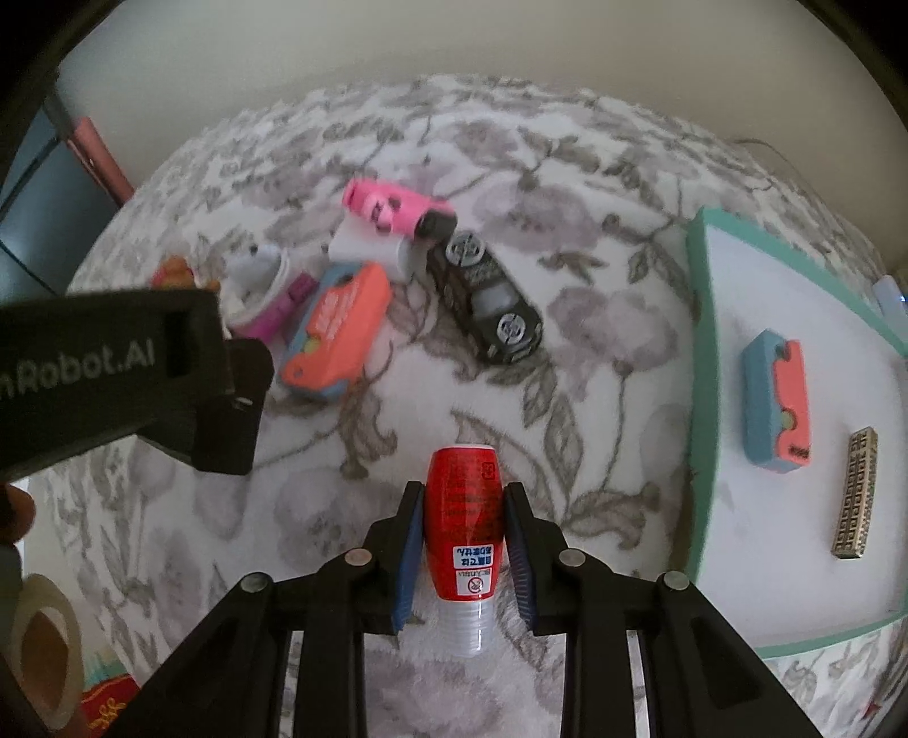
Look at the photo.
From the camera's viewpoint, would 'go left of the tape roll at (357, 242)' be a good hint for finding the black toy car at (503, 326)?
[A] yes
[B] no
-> B
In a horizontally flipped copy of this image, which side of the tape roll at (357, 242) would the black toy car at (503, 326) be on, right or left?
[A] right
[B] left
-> B
